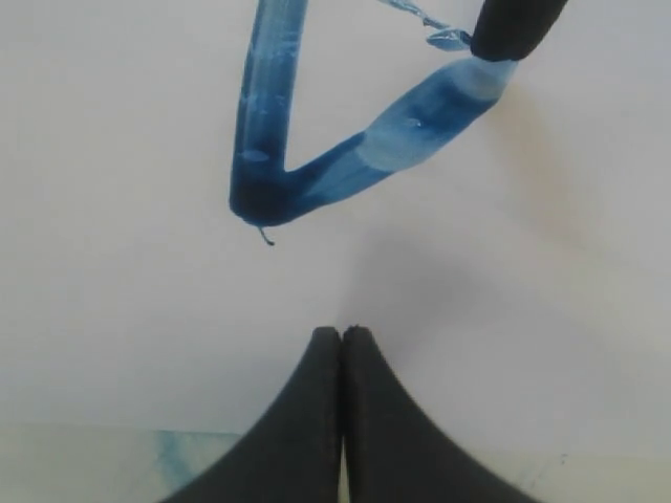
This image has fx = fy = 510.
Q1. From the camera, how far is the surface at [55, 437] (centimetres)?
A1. 13.1 cm

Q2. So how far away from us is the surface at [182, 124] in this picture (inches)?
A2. 6.4 in

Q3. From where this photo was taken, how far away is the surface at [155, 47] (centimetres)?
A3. 17.1 cm

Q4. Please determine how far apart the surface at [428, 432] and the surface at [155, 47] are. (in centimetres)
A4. 14.9 cm

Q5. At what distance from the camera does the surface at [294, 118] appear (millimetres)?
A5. 166 mm

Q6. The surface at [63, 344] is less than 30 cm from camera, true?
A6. Yes

